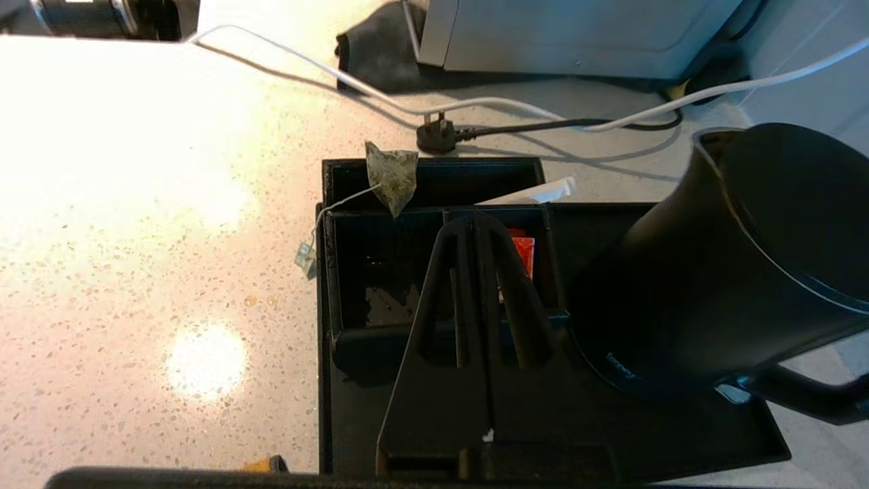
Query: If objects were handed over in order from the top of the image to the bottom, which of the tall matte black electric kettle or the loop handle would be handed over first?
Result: the tall matte black electric kettle
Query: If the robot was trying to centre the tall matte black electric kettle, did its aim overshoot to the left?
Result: yes
